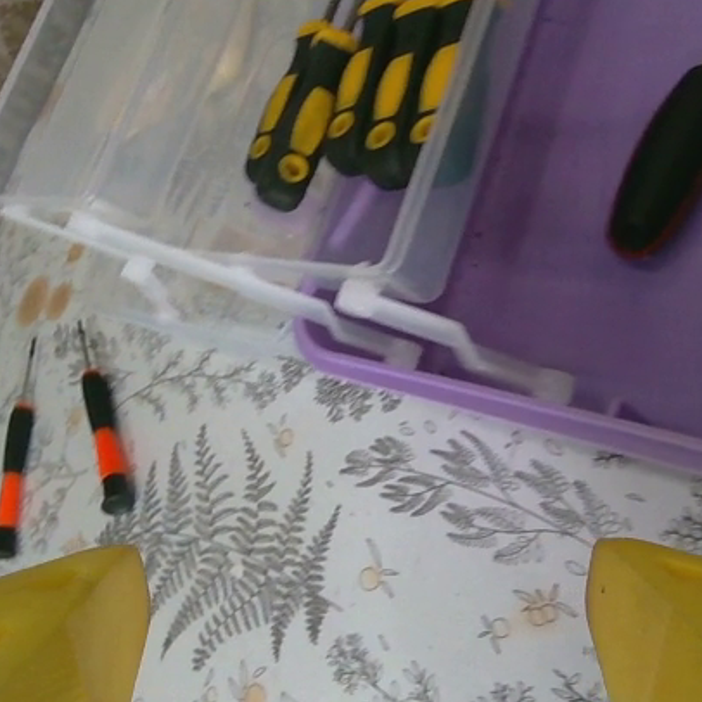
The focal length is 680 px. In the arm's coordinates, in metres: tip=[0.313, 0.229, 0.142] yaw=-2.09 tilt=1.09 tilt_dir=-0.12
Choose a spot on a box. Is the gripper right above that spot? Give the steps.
Box: at (580, 303)
Going straight down, the gripper lands at: (647, 628)
Gap right in the picture ≈ 0.002 m
Gap up in the picture ≈ 0.099 m
Picture right, in the arm's axes = (cos(yaw), sin(yaw)) = (cos(-2.09), sin(-2.09)) = (-0.496, -0.868)
Picture up, in the arm's axes = (-sin(yaw), cos(yaw)) = (0.868, -0.496)
Move = gap right × picture right + gap up × picture up = 0.002 × (-0.496, -0.868) + 0.099 × (0.868, -0.496) = (0.085, -0.051) m
Goal = tip + move = (0.313, 0.229) + (0.085, -0.051) = (0.398, 0.178) m
Length of the move = √(0.085² + (-0.051)²) = 0.099 m
Lined up (within 0.02 m)? 0.099 ≥ 0.02, so no
